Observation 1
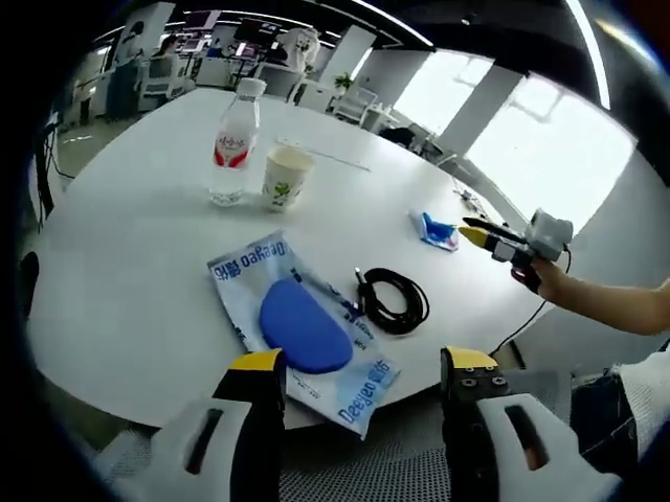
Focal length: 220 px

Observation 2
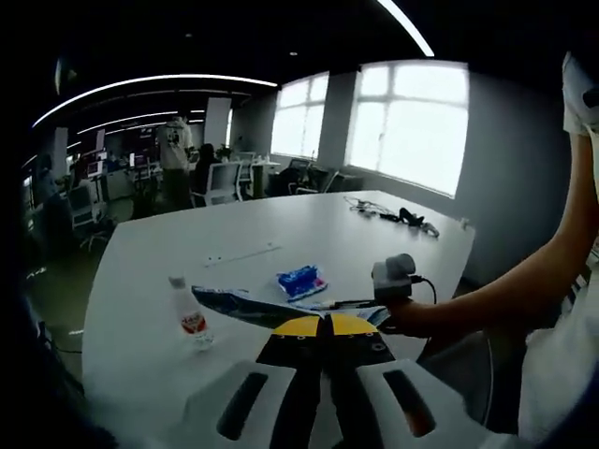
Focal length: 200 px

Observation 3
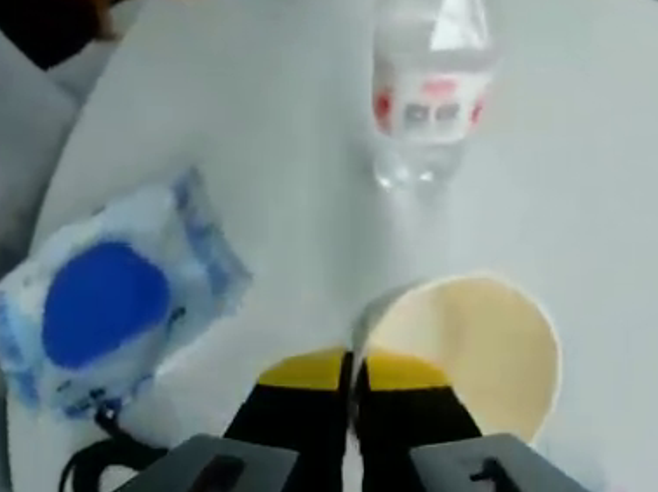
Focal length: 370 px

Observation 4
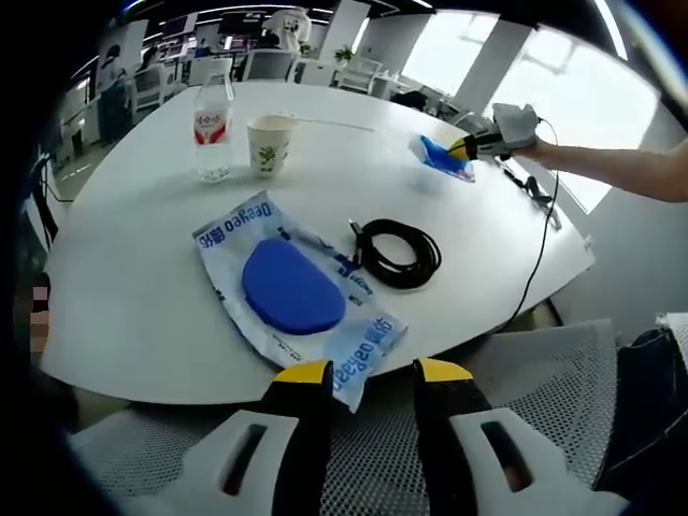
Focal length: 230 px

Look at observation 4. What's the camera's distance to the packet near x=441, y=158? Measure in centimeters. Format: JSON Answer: {"answer_cm": 39.5}
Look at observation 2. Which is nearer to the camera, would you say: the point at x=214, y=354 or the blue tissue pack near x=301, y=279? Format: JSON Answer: {"answer": "point at x=214, y=354"}
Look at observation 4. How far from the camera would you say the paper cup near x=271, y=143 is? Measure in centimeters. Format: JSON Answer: {"answer_cm": 24.5}
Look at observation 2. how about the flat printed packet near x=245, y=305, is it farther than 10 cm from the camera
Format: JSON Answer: {"answer": true}
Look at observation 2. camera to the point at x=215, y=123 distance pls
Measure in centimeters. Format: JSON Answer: {"answer_cm": 428.8}
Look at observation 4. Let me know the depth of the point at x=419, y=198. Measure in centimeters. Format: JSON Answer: {"answer_cm": 39.2}
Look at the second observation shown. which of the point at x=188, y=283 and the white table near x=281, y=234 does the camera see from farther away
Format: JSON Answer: {"answer": "white table near x=281, y=234"}
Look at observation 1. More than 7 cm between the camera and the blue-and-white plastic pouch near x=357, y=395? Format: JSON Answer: {"answer": true}
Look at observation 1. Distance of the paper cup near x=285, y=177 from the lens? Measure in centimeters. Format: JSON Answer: {"answer_cm": 26.8}
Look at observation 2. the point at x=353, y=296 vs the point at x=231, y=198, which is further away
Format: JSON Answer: {"answer": "point at x=231, y=198"}
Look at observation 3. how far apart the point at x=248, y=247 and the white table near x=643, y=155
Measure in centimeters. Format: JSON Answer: {"answer_cm": 33.4}
